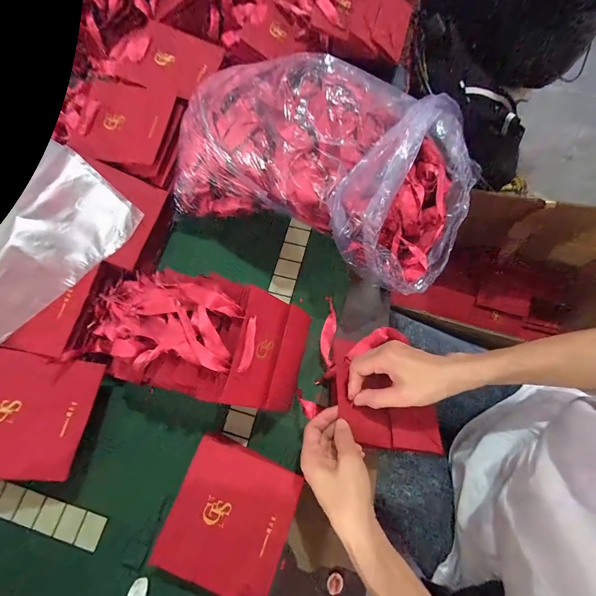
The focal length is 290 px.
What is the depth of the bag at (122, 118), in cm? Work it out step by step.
Endpoints: (135, 85), (107, 162)
Real size ~ 13.1 cm
Size in pixels = sqrt((135 - 107)**2 + (162 - 85)**2) = 82 px
Distance = focal length * real size / size in pixels = 290 * 13.1 / 82 = 46.3 cm
